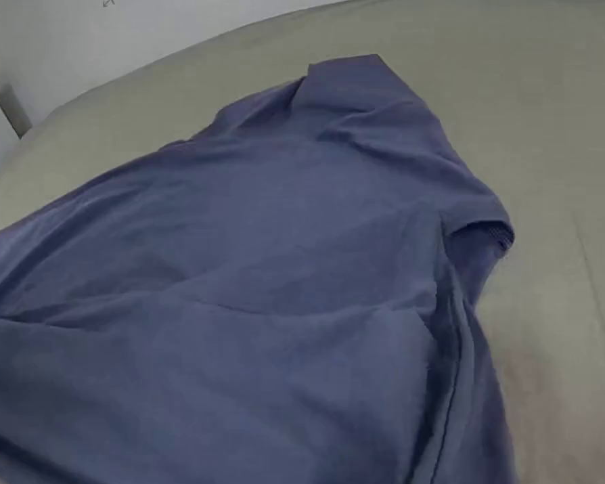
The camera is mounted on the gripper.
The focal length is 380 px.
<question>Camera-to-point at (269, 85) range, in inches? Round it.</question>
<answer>18</answer>
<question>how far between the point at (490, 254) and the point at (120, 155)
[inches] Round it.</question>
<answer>18</answer>
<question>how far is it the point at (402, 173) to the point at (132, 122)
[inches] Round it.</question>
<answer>19</answer>
